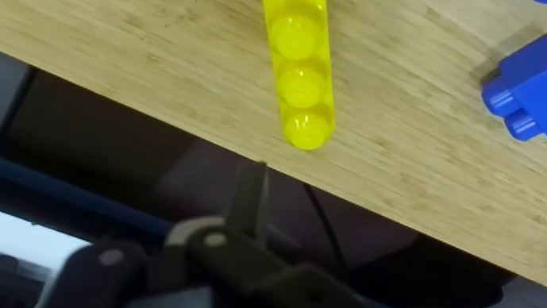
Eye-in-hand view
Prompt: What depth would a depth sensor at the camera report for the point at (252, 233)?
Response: 12.7 cm

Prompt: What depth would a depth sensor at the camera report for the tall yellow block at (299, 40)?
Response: 27.3 cm

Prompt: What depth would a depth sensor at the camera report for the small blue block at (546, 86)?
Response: 36.3 cm

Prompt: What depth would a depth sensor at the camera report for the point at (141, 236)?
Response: 53.5 cm

